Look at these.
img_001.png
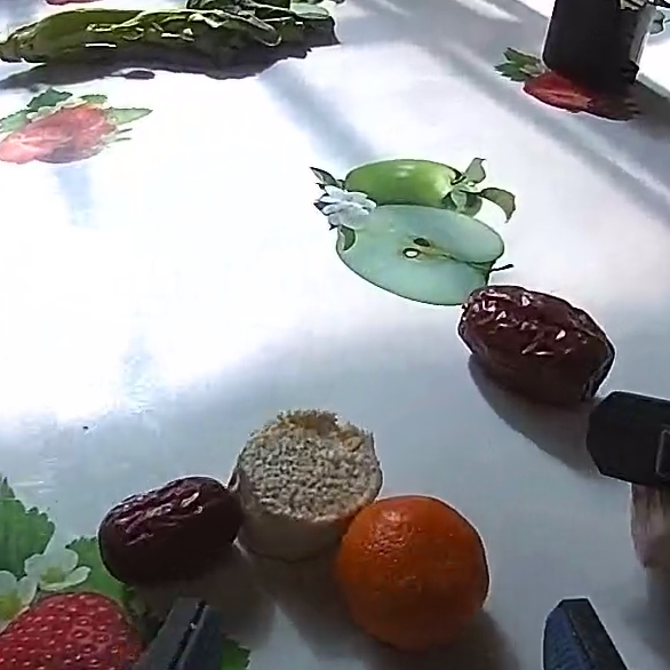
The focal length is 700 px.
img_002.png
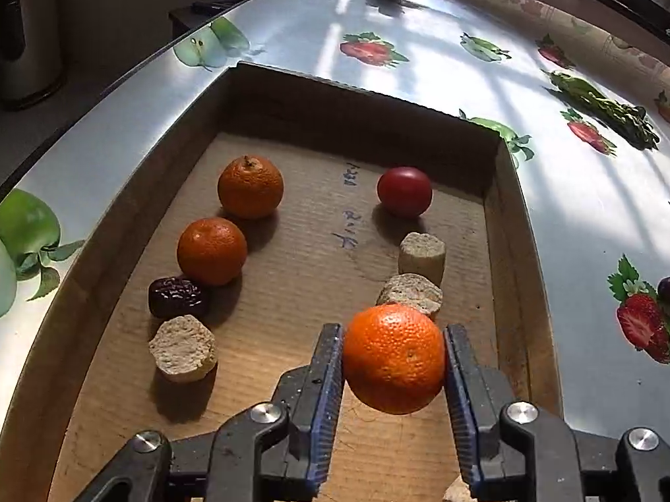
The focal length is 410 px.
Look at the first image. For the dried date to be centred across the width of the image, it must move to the left.
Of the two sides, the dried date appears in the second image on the left.
